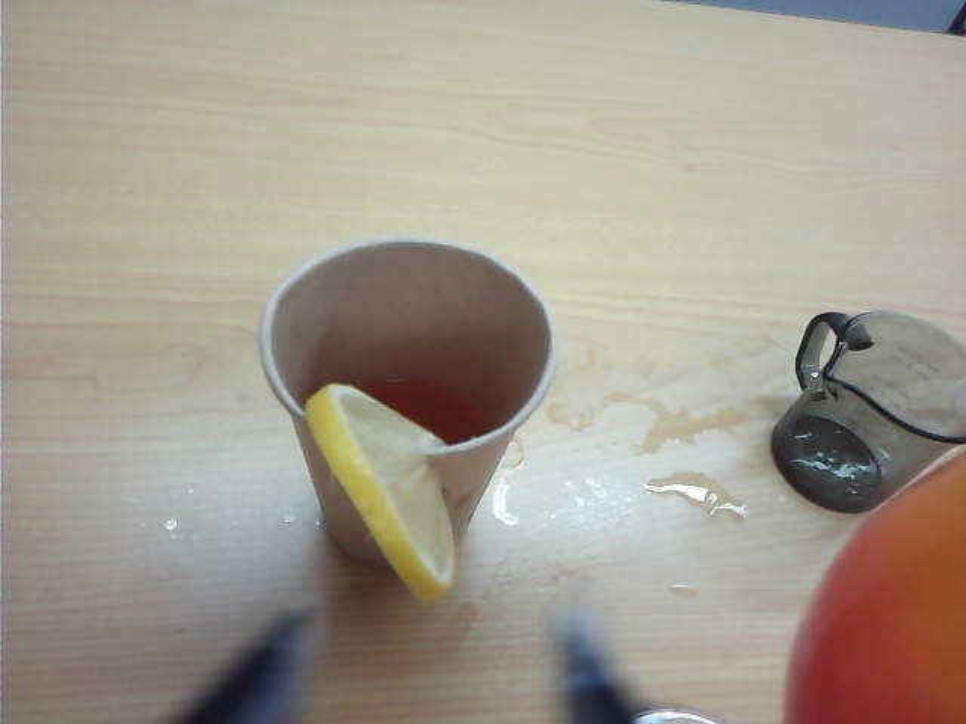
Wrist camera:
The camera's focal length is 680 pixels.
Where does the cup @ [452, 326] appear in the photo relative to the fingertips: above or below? above
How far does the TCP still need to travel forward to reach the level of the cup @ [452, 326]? around 13.3 centimetres
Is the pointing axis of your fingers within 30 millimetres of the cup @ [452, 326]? yes
